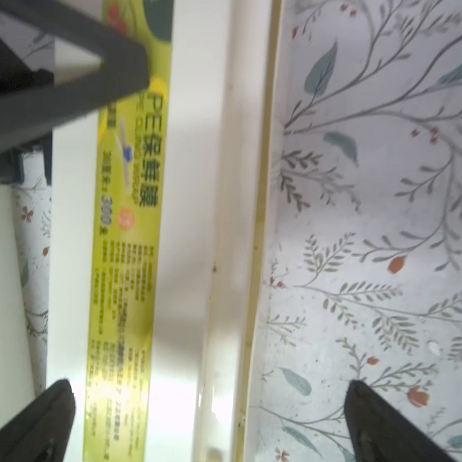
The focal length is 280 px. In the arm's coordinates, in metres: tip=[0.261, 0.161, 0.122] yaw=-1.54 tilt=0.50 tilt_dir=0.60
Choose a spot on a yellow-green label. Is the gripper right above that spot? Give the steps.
Yellow-green label: at (131, 135)
Where the gripper would land: (255, 308)
Gap right in the picture ≈ -0.041 m
Gap up in the picture ≈ 0.091 m
Picture right, in the arm's axes = (cos(yaw), sin(yaw)) = (cos(-1.54), sin(-1.54)) = (0.031, -1.000)
Picture up, in the arm's axes = (-sin(yaw), cos(yaw)) = (1.000, 0.031)
Move = gap right * picture right + gap up * picture up = -0.041 * (0.031, -1.000) + 0.091 * (1.000, 0.031) = (0.090, 0.044) m
New position = tip + move = (0.261, 0.161) + (0.090, 0.044) = (0.351, 0.205) m
Length of the move = sqrt(0.090^2 + 0.044^2) = 0.100 m
Lined up (within 0.02 m)? 0.100 >= 0.02, so no
